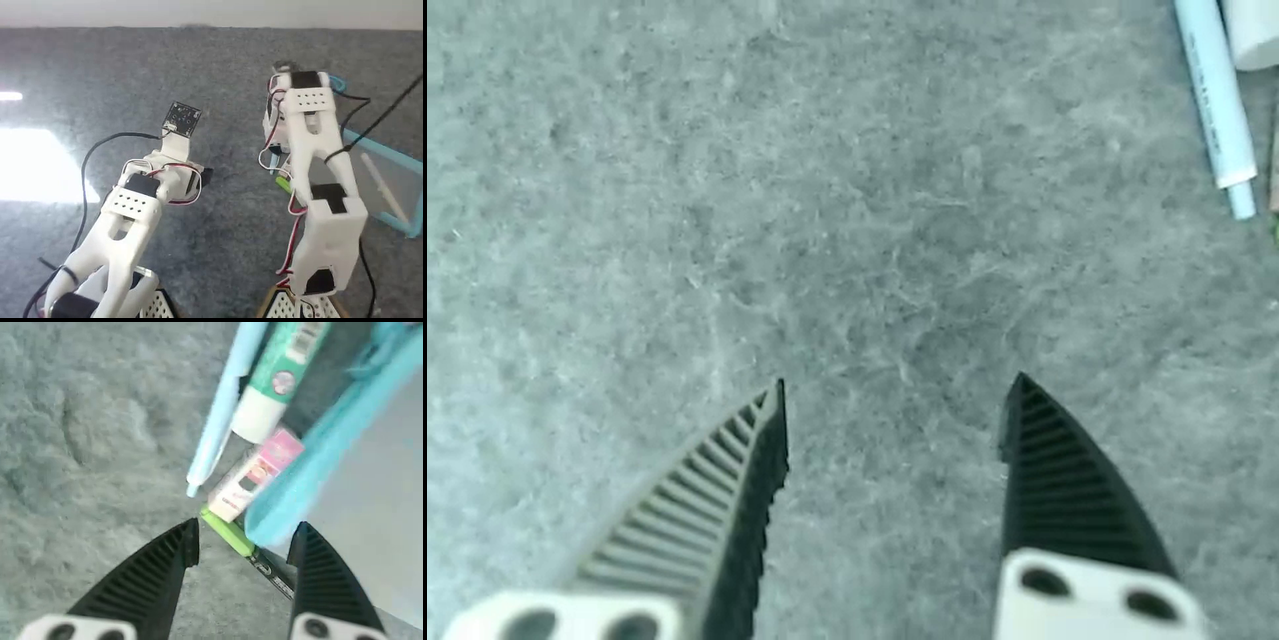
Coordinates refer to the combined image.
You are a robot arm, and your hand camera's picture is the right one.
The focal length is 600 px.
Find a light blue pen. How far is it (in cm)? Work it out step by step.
Pixel: (1216, 94)
Edge pixels: (1199, 112), (1242, 101)
Apparent size = √((1242 - 1199)² + (112 - 101)²) = 44 px
Real size ≈ 1.3 cm
Distance = focal length × real size / apparent size = 600 × 1.3 / 44 = 17.7 cm
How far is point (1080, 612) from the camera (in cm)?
6.9
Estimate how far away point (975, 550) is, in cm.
16.3
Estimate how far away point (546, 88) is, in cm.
18.6
